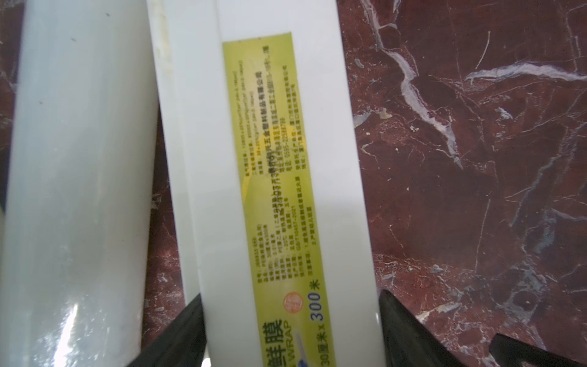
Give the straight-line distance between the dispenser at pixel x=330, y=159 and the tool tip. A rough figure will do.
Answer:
Estimated at 63 millimeters.
